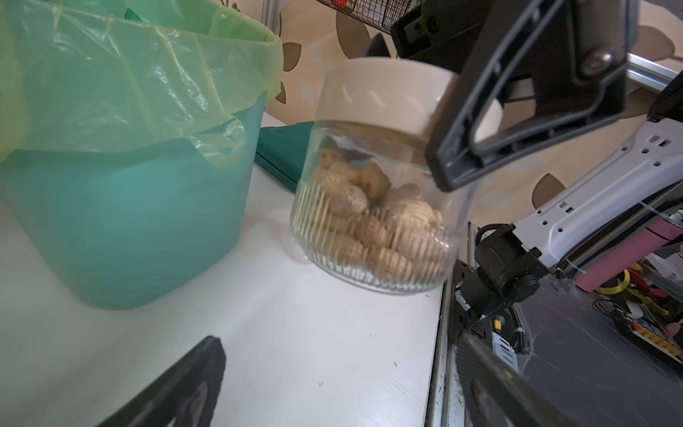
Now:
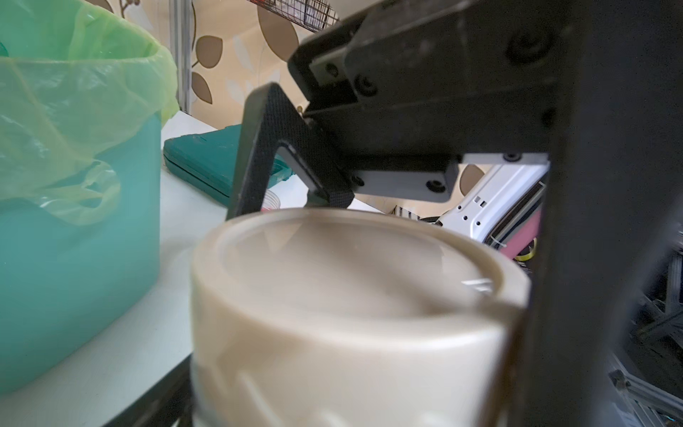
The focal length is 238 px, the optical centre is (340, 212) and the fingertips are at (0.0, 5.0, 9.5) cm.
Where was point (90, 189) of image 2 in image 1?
[228, 138]
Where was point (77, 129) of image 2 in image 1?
[223, 92]
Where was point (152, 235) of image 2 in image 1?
[241, 202]
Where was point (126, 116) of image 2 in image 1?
[250, 88]
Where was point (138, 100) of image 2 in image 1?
[258, 77]
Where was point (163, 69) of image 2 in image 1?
[277, 53]
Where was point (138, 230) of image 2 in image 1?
[234, 195]
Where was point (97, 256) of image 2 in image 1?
[206, 208]
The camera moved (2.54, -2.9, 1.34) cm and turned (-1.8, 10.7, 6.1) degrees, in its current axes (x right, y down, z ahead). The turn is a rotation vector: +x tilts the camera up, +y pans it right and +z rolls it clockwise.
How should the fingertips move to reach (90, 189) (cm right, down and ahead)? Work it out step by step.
In image 1: (228, 138)
Lens distortion: small
Corrected for the turn = (228, 138) rotated by (1.8, -10.7, -6.1) degrees = (157, 137)
Disparity in x = 157 - 90 = 67 px
Pixels from centre = 157 - 340 = -183 px
Depth = (focal length * move right - pixels from centre * move ahead) / disparity = (238 * 2.54 - (-183) * 1.34) / 67 = (604.52 - (-245.22)) / 67 = 849.74 / 67 = 12.7 cm
Right of the camera = (x - centre x) * depth / focal length = (90 - 340) * 12.7 / 238 = -13.3 cm
Down from the camera = (y - centre y) * depth / focal length = (189 - 212) * 12.7 / 238 = -1.2 cm
From the fingertips = (right, down, depth) - fingertips = (-13.3, -1.2, 12.7) - (0.0, 5.0, 9.5) = (-13.3, -6.2, 3.2) cm
Would the fingertips close on that exact spot? no
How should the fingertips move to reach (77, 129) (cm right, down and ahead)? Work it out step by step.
In image 1: (223, 92)
Lens distortion: small
Corrected for the turn = (223, 92) rotated by (1.8, -10.7, -6.1) degrees = (144, 84)
Disparity in x = 144 - 77 = 67 px
Pixels from centre = 144 - 340 = -196 px
Depth = (focal length * move right - pixels from centre * move ahead) / disparity = (238 * 2.54 - (-196) * 1.34) / 67 = (604.52 - (-262.64)) / 67 = 867.16 / 67 = 12.9 cm
Right of the camera ≈ -14.4 cm
Down from the camera ≈ -4.3 cm
From the fingertips = (right, down, depth) - fingertips = (-14.4, -4.3, 12.9) - (0.0, 5.0, 9.5) = (-14.4, -9.3, 3.4) cm
Would the fingertips close on that exact spot? no
